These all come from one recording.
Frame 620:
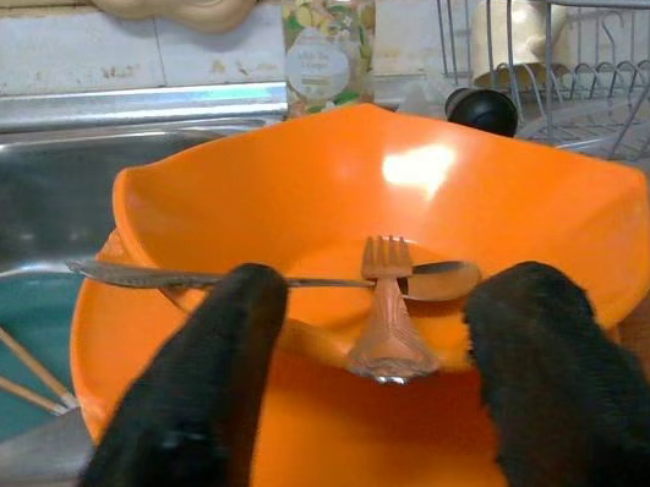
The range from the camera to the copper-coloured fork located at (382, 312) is 17.2 cm.
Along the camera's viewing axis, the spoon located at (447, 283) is 21.7 cm out.
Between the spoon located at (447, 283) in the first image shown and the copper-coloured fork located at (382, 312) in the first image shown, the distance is 5.7 cm.
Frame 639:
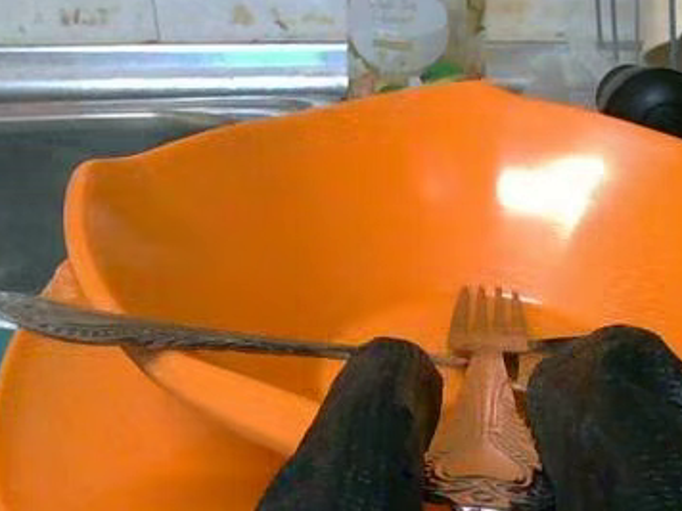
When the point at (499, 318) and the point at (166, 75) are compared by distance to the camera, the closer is the point at (499, 318).
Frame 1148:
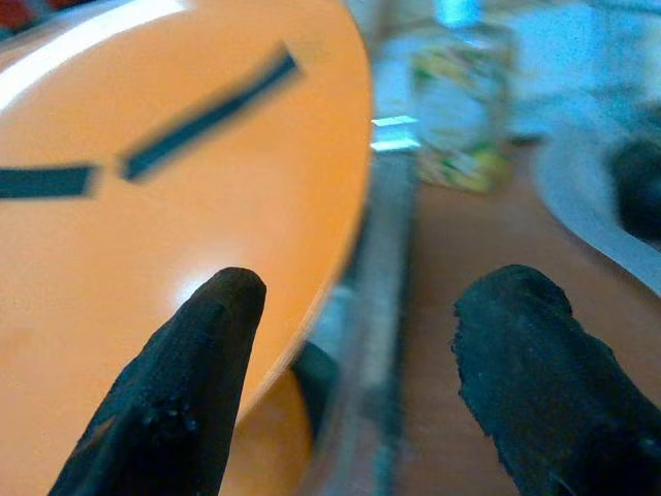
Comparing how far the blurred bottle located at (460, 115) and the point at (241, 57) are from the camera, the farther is the blurred bottle located at (460, 115).
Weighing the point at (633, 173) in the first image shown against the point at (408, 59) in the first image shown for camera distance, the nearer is the point at (633, 173) in the first image shown.
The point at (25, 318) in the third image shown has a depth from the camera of 16.0 cm.
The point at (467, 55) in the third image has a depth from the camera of 28.9 cm.
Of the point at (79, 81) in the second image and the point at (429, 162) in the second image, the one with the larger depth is the point at (79, 81) in the second image.
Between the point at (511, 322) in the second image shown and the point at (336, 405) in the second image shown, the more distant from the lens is the point at (511, 322) in the second image shown.
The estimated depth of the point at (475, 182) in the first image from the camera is 24.3 cm.
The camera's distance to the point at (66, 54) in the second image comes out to 55.6 cm.
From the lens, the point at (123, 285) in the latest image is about 16.0 cm away.
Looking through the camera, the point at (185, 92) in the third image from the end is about 52.9 cm away.
